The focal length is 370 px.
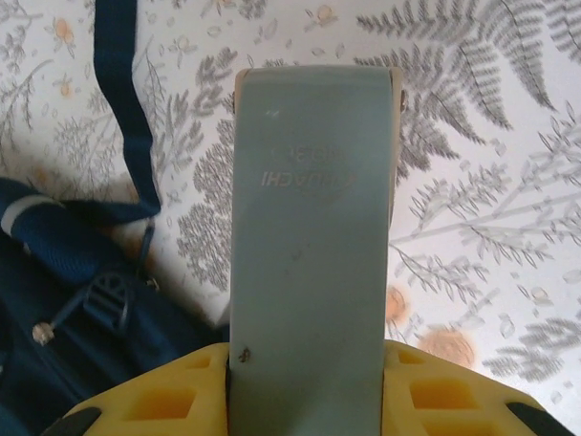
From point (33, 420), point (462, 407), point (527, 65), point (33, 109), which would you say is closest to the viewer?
point (462, 407)

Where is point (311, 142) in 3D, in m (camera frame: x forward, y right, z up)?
(0.071, 0.004, 0.014)

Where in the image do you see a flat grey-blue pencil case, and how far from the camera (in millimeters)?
(309, 239), 72 millimeters

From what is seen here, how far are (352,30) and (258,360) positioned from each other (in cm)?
17.6

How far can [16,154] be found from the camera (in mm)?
323

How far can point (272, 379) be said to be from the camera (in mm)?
74

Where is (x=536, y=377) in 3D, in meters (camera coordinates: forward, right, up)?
(0.183, 0.124, -0.080)

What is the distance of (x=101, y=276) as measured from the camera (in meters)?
0.23

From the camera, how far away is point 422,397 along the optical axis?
0.228 feet

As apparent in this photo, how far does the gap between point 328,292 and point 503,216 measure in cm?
14.4

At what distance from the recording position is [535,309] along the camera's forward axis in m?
0.18

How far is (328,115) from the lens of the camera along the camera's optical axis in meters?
0.07

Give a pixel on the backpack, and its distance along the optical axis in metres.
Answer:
(46,287), 0.246 metres

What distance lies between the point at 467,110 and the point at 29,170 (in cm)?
34.0

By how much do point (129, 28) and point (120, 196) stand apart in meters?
0.12

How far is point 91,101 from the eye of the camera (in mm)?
277

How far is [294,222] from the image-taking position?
7.2cm

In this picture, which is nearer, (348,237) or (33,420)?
(348,237)

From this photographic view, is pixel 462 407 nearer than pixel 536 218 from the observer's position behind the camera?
Yes
